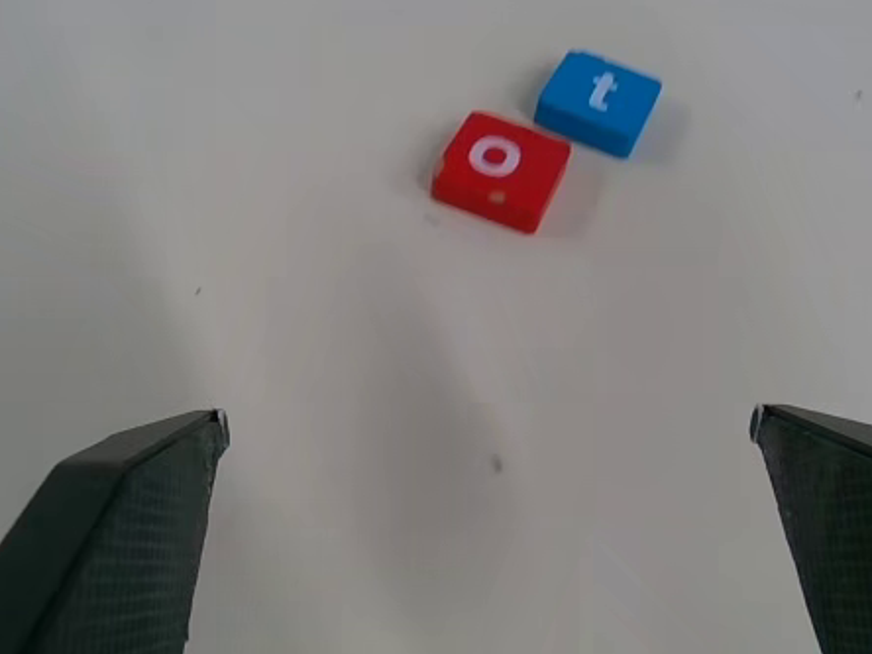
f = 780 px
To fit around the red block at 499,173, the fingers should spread 3.2 cm.
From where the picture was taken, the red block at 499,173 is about 21.2 cm away.
